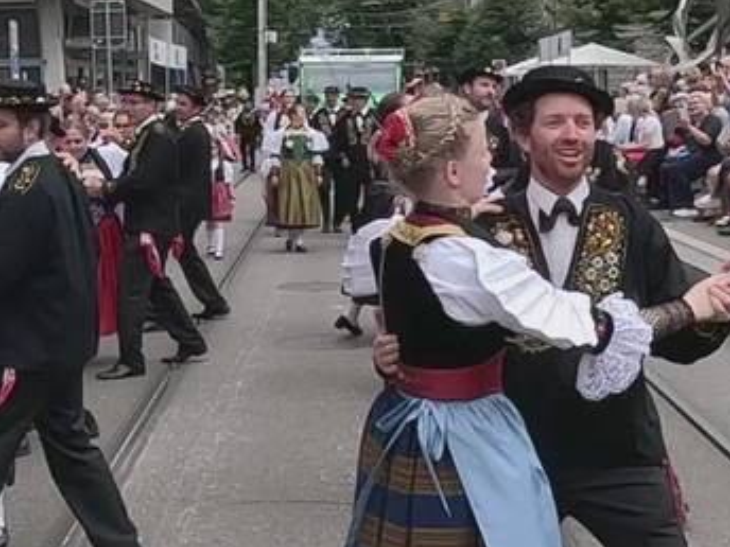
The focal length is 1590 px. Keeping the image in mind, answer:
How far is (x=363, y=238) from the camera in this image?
20.7 ft

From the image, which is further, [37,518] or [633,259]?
[37,518]

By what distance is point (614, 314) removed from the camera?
12.2 feet

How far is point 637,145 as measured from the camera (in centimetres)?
2138

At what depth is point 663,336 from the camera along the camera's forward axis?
3.87 meters

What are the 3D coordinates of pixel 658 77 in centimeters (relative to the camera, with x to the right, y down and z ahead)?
(428, -286, 2329)

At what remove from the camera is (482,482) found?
360cm

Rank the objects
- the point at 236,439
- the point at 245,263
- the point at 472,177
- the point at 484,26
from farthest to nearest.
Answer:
the point at 484,26 → the point at 245,263 → the point at 236,439 → the point at 472,177

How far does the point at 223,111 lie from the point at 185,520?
28.8m

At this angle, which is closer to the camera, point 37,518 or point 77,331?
point 77,331

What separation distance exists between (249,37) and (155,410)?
185 feet

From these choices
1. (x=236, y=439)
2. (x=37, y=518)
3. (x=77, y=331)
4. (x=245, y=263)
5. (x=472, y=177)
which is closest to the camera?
(x=472, y=177)

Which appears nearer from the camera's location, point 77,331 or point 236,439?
point 77,331

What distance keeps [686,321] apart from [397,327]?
711 mm

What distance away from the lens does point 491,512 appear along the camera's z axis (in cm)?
357

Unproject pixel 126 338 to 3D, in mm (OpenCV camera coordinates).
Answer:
(-1571, 426, 10386)

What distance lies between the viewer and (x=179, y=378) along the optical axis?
10.4m

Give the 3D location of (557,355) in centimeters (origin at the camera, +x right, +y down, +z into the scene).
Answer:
(49, 21, 409)

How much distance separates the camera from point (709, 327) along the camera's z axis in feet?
13.0

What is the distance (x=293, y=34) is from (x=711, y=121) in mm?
46804

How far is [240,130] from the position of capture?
1404 inches

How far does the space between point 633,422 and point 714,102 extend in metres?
17.3

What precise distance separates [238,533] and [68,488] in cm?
94
